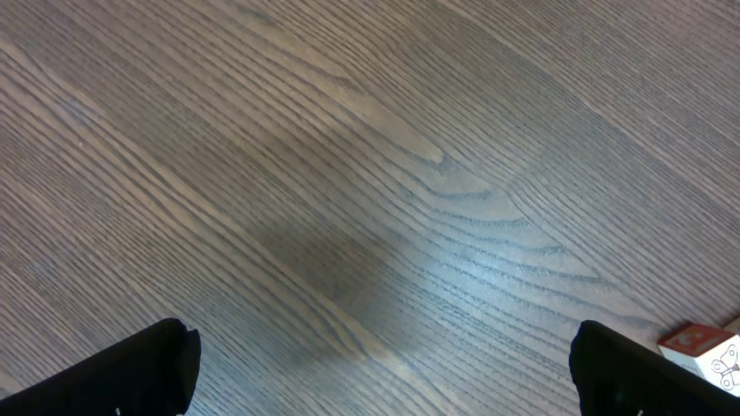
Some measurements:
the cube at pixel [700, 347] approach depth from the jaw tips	95 mm
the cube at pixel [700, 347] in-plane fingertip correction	right by 199 mm, down by 102 mm
